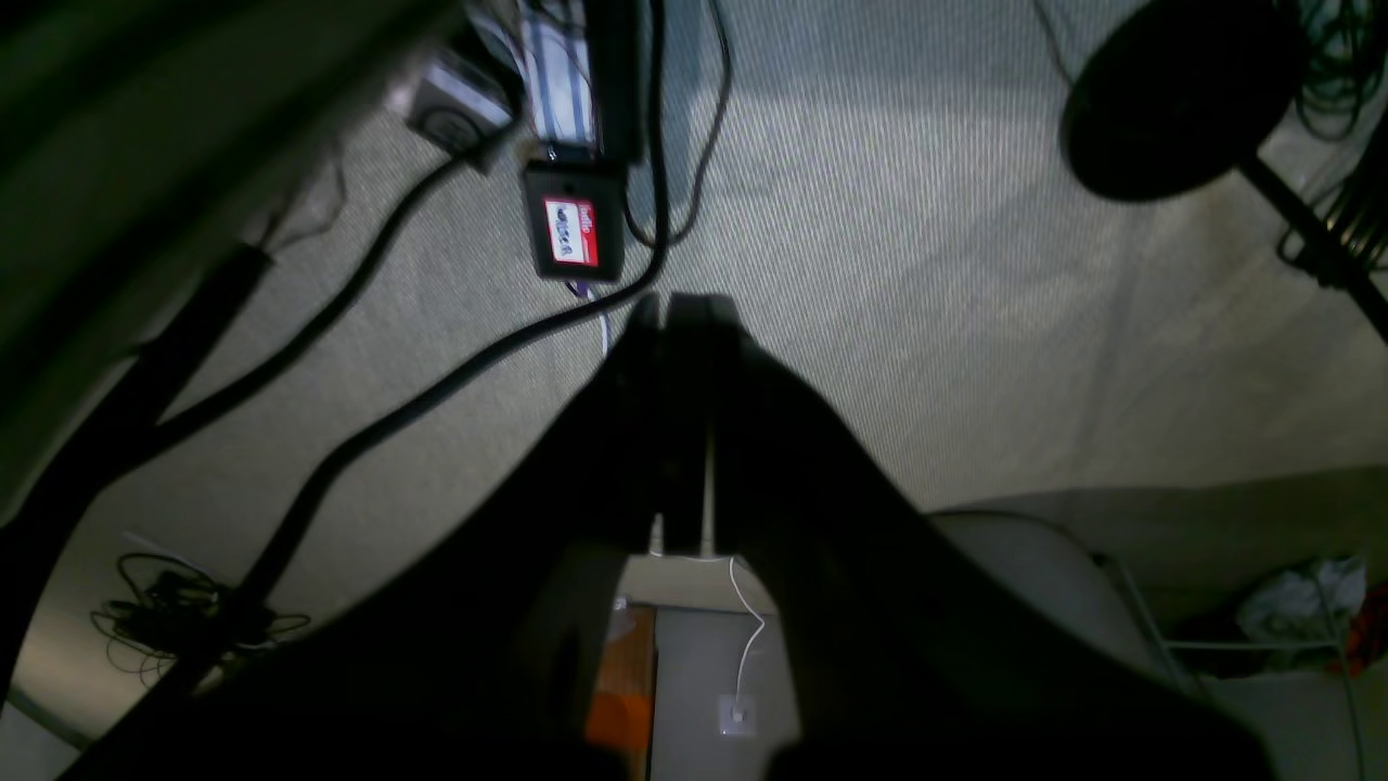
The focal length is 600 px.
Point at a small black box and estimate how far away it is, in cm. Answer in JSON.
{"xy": [576, 191], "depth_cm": 59.1}
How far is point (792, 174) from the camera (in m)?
0.66
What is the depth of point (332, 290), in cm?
81.5
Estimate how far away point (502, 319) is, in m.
0.84
